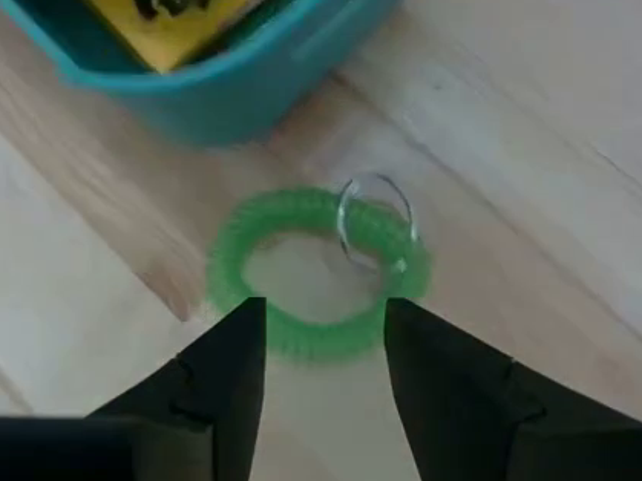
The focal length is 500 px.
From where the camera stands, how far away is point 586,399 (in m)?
0.067

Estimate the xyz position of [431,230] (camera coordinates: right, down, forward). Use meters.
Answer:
(0.029, -0.003, 0.135)

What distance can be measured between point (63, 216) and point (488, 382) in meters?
0.116

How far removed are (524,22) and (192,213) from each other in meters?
0.107

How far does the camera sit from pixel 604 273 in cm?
13.4

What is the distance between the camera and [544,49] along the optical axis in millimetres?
143

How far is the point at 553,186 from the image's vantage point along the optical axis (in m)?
0.137

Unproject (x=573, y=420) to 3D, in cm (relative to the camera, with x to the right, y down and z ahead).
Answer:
(2.9, 2.1, 6.0)

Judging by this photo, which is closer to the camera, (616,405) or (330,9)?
(330,9)

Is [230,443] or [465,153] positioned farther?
[465,153]

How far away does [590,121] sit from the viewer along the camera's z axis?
14.0cm

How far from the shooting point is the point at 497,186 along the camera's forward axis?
0.449ft

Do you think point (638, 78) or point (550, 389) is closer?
point (550, 389)

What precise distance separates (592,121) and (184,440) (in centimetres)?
13.6

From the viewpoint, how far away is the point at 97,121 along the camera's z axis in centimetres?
13.7

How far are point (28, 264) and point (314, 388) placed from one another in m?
0.085

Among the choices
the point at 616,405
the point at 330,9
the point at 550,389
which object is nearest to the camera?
the point at 550,389

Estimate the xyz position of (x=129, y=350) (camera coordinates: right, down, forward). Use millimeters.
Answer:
(-51, 29, 129)

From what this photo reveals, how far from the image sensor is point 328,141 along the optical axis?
0.138 m

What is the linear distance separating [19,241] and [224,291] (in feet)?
0.196

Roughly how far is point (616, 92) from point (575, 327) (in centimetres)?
6.5

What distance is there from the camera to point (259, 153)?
0.449ft

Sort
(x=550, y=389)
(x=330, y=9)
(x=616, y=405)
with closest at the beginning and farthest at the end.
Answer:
(x=550, y=389), (x=330, y=9), (x=616, y=405)
